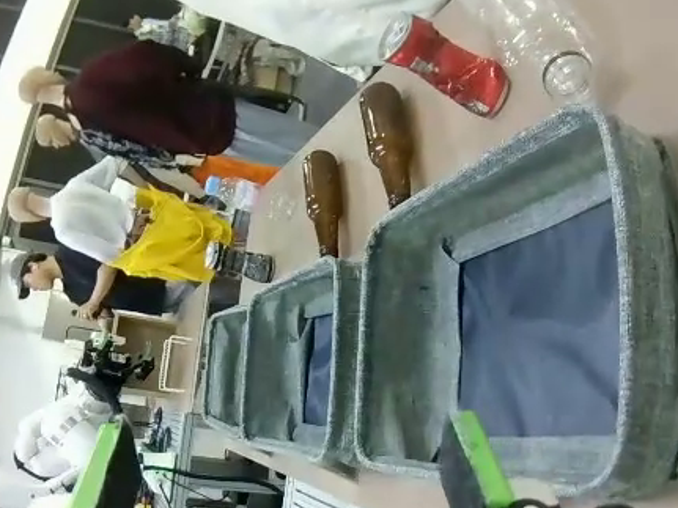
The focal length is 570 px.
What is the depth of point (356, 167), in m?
0.816
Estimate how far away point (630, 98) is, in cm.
34.7
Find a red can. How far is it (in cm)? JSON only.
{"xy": [472, 80], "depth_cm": 48.8}
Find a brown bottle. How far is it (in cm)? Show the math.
Position in the image: (383, 106)
Edge pixels: (367, 147), (412, 140)
Apparent size = sqrt((412 - 367)^2 + (147 - 140)^2) = 46 px
Actual size: about 5.4 cm
Depth = focal length * actual size / apparent size = 570 * 5.4 / 46 = 66.9 cm
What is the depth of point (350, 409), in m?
0.556
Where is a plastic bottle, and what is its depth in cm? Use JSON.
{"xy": [535, 30], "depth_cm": 46.1}
